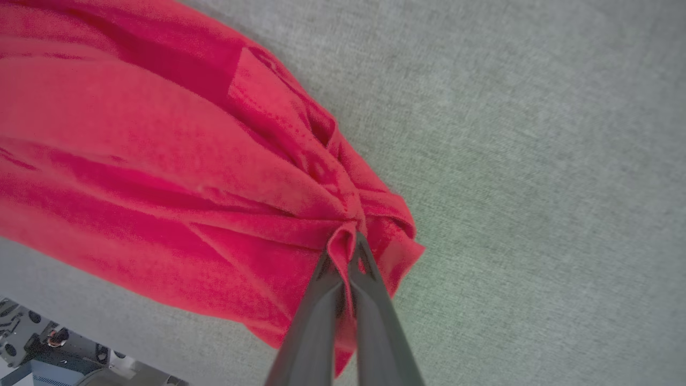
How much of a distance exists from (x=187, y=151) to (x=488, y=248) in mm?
130

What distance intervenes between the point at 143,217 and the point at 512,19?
171 mm

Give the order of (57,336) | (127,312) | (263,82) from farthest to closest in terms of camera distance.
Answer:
(57,336)
(127,312)
(263,82)

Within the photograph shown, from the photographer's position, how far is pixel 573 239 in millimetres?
113

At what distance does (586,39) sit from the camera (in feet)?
0.324

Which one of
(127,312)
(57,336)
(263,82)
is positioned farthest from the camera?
(57,336)

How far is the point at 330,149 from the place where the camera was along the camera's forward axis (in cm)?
9.9

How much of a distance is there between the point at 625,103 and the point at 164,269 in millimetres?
209

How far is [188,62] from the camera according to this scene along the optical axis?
0.101 m

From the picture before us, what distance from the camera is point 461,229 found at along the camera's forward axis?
0.114 meters

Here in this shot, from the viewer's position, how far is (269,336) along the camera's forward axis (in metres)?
0.123

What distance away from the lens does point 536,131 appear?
4.14 inches

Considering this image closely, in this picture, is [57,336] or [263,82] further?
[57,336]

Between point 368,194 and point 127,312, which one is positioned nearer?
point 368,194

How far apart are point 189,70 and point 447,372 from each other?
0.182 metres

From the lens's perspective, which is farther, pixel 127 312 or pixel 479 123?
pixel 127 312

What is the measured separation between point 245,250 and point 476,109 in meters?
0.108

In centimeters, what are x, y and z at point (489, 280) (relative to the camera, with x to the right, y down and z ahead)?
(6.6, 4.0, 11.9)

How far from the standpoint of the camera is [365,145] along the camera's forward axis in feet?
0.355

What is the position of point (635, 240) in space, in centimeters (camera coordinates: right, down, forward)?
(13.2, 2.1, 11.3)

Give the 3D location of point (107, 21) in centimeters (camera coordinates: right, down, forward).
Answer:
(-9.3, -6.8, 9.9)

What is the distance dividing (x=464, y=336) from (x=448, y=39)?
0.132 metres

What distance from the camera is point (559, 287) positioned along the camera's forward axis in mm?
118
